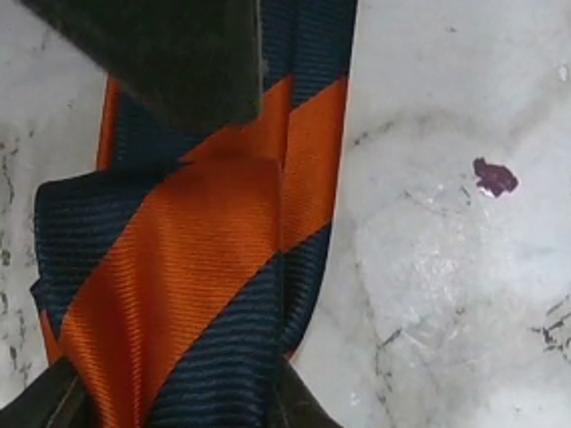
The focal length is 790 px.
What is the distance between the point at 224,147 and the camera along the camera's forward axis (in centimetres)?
15.7

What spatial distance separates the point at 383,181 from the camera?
168 mm

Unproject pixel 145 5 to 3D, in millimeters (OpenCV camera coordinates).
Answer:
(-17, -25, 96)

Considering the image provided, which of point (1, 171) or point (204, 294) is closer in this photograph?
point (204, 294)

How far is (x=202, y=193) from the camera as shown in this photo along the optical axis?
0.408 feet

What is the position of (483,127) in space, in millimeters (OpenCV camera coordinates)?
(41, -18, 173)

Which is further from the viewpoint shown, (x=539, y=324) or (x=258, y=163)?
(x=539, y=324)

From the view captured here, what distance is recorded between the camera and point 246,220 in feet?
0.400

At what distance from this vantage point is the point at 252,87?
105 millimetres

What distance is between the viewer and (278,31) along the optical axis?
16.4cm

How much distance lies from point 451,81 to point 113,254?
8.9 centimetres

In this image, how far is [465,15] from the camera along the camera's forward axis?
0.588ft

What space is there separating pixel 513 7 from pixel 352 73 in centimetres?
3.9

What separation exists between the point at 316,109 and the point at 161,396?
2.92 inches

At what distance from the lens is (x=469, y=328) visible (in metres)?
0.162

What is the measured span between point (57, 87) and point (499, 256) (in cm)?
9.9

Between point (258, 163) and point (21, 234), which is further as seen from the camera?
point (21, 234)
